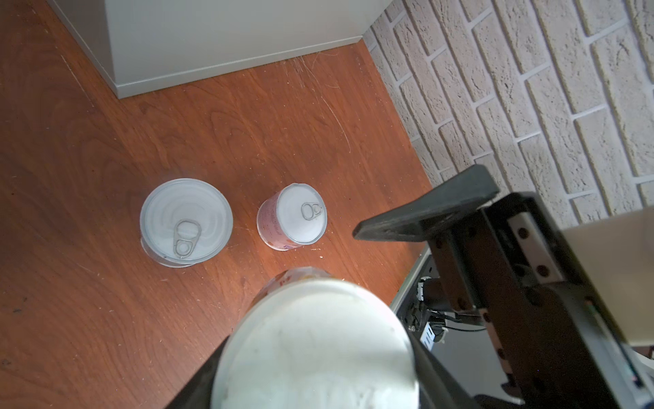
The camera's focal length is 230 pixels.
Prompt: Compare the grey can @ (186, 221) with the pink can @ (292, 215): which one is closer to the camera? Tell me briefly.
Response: The grey can.

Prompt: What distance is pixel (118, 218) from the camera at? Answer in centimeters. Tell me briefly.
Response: Close to 22.9 cm.

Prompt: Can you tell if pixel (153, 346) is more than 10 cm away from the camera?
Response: Yep.

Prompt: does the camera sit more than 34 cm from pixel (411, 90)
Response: Yep.

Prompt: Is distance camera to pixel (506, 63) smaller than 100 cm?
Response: Yep.

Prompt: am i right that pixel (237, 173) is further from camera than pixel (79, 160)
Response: Yep.

